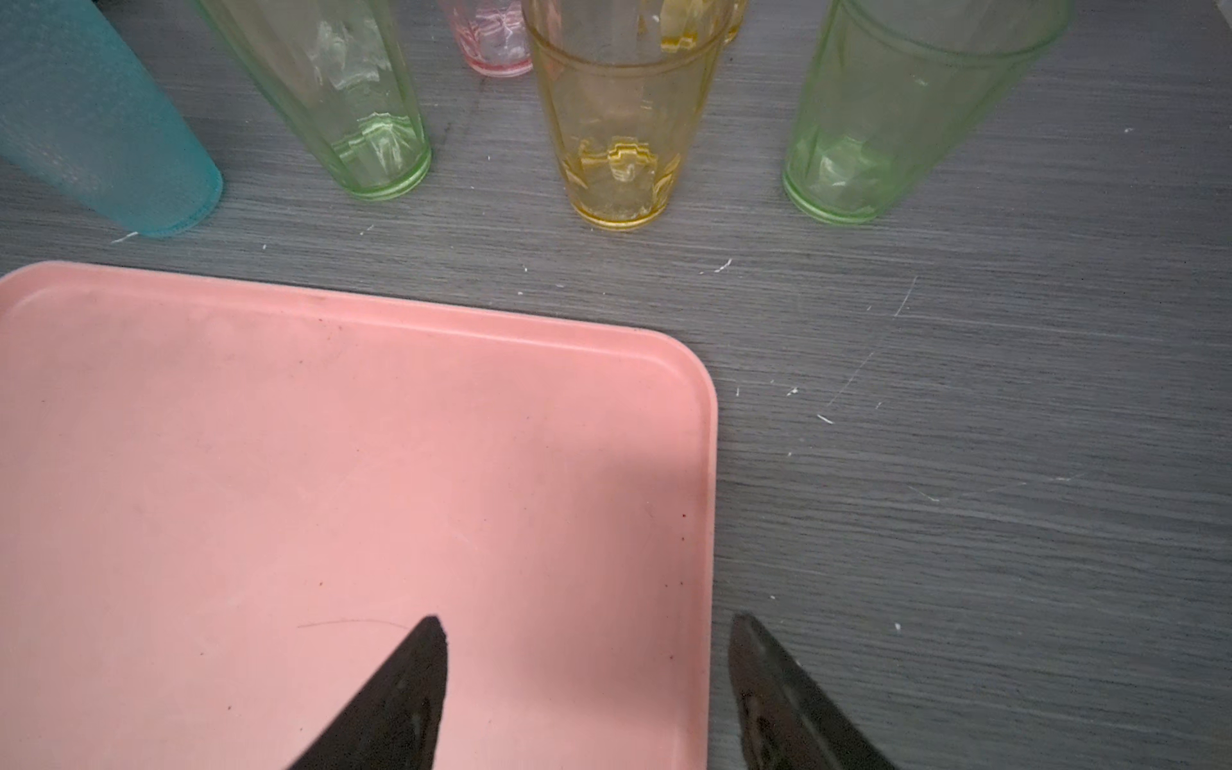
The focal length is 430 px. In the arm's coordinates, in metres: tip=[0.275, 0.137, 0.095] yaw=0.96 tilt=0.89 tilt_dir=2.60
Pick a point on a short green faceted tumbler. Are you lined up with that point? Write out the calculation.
Short green faceted tumbler: at (886, 113)
Going straight down, the gripper lands at: (605, 614)
Offset right in the image ≈ 0.122 m
Offset up in the image ≈ 0.173 m
Image right, in the arm's axes = (cos(yaw), sin(yaw)) = (cos(0.96), sin(0.96)) = (0.574, 0.819)
Image up, in the arm's axes = (-sin(yaw), cos(yaw)) = (-0.819, 0.574)
Move = offset right × image right + offset up × image up = 0.122 × (0.574, 0.819) + 0.173 × (-0.819, 0.574) = (-0.072, 0.199) m
New position = tip + move = (0.275, 0.137) + (-0.072, 0.199) = (0.203, 0.336) m
Length of the move = √((-0.072)² + 0.199²) = 0.212 m
Lined up (within 0.02 m)? 0.212 ≥ 0.02, so no
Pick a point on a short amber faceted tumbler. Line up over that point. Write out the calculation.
Short amber faceted tumbler: at (616, 133)
Going straight down, the gripper lands at: (605, 614)
Offset right in the image ≈ 0.011 m
Offset up in the image ≈ 0.176 m
Image right, in the arm's axes = (cos(yaw), sin(yaw)) = (cos(0.96), sin(0.96)) = (0.574, 0.819)
Image up, in the arm's axes = (-sin(yaw), cos(yaw)) = (-0.819, 0.574)
Move = offset right × image right + offset up × image up = 0.011 × (0.574, 0.819) + 0.176 × (-0.819, 0.574) = (-0.138, 0.110) m
New position = tip + move = (0.275, 0.137) + (-0.138, 0.110) = (0.137, 0.247) m
Length of the move = √((-0.138)² + 0.110²) = 0.176 m
Lined up before the move (within 0.02 m)? 0.176 ≥ 0.02, so no
